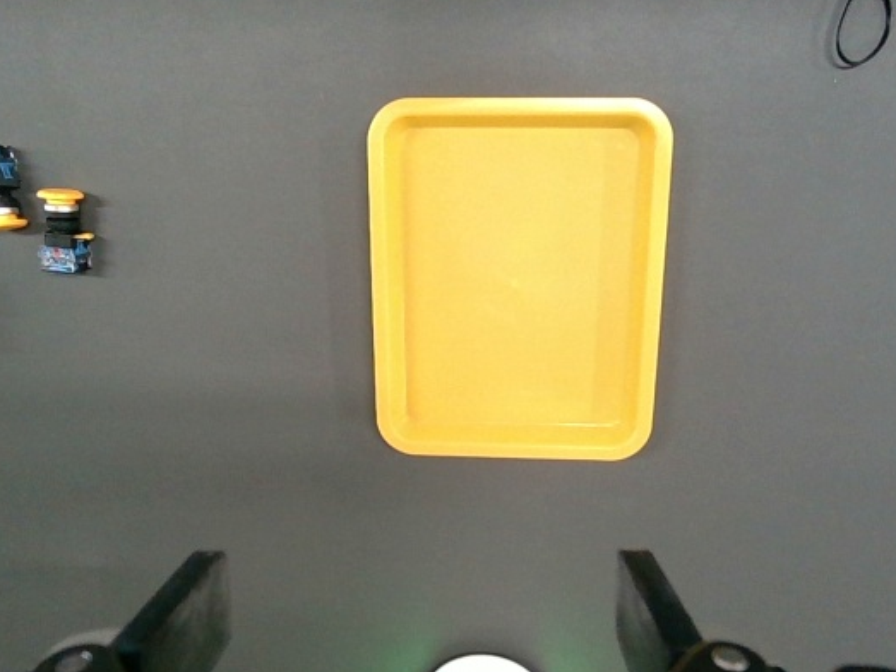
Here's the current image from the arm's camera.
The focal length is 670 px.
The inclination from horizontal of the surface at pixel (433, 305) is 1 degree.
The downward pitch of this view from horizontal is 76 degrees.
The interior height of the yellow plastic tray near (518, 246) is 0.027 metres.
